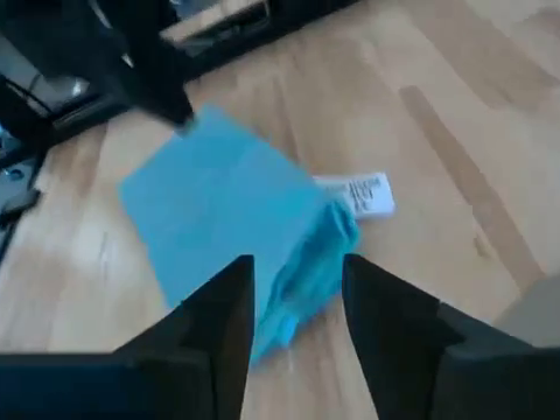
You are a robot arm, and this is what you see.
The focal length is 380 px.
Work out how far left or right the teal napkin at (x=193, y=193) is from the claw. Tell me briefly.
Something like 71 millimetres to the left.

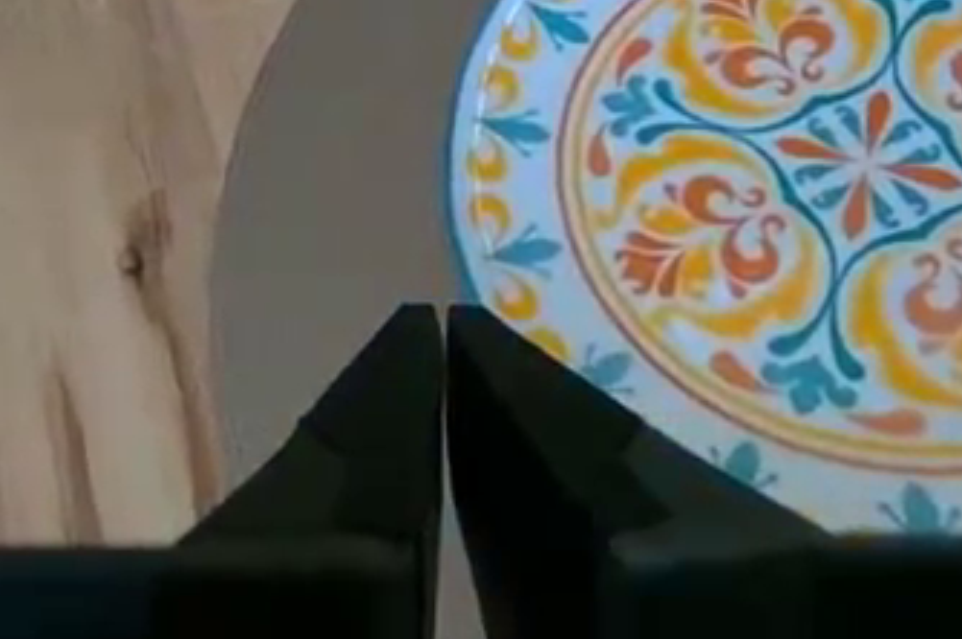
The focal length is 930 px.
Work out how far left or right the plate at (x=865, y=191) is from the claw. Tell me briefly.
Something like 111 millimetres to the right.

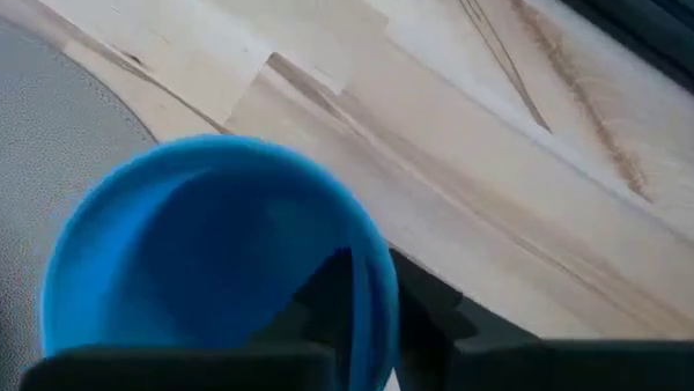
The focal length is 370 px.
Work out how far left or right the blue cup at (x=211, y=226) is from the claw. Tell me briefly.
Something like 50 millimetres to the left.

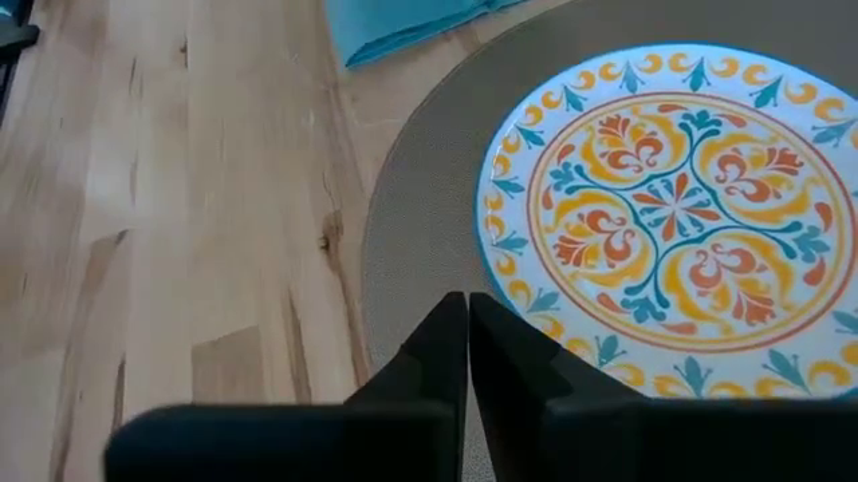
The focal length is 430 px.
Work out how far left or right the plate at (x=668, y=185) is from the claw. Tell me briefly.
Something like 116 millimetres to the right.

